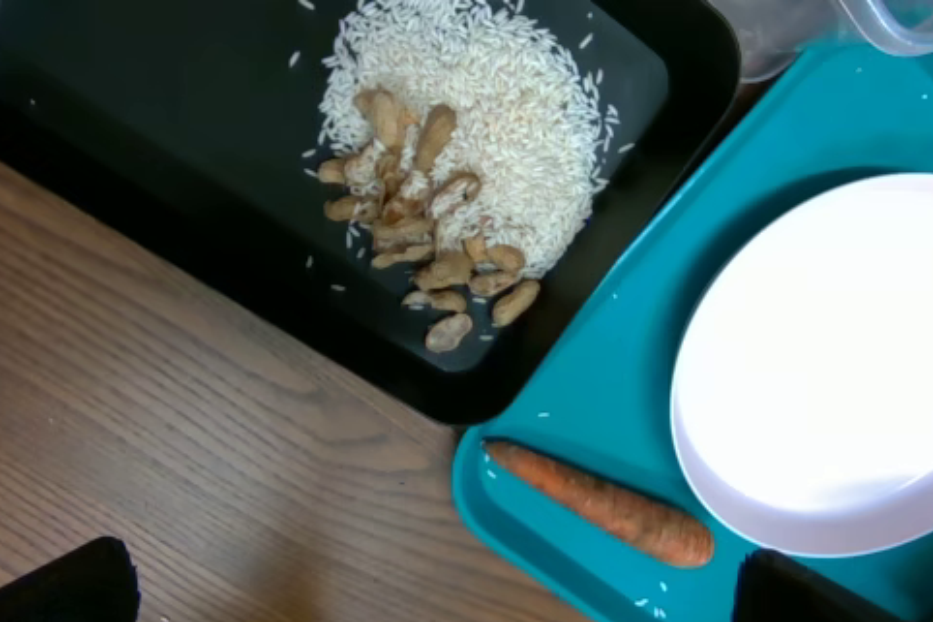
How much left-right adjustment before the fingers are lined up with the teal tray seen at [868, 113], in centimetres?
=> Right 18.8cm.
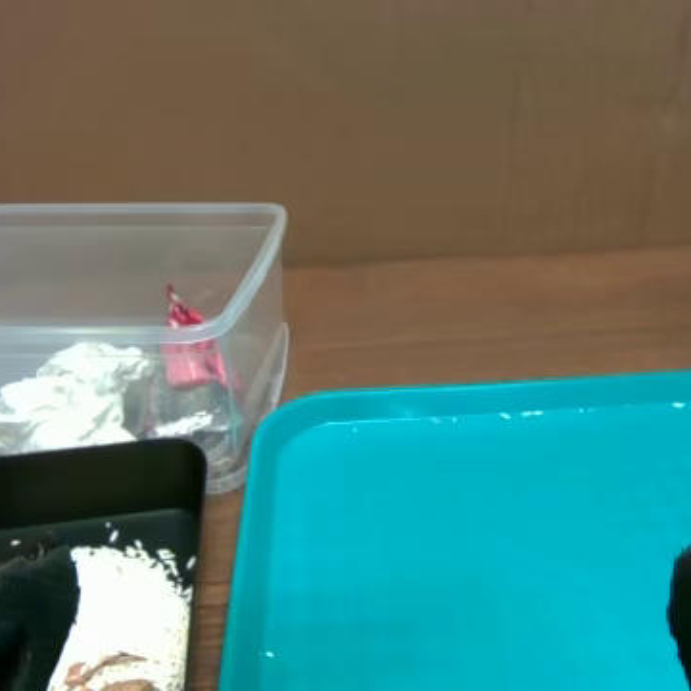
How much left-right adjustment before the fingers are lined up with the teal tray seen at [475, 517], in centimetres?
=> Right 5.1cm.
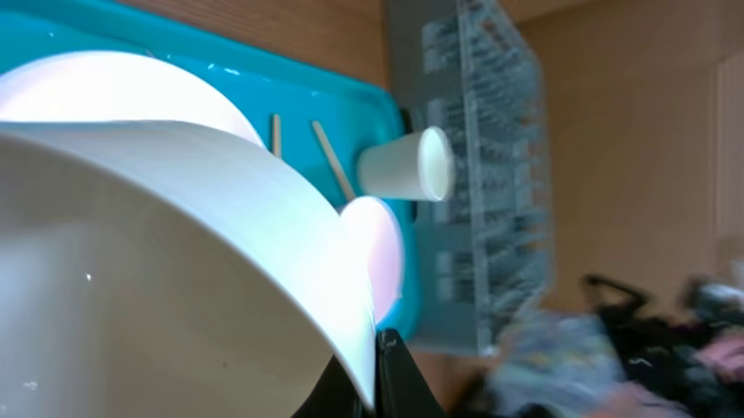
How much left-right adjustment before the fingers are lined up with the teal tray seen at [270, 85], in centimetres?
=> Left 8.6cm.
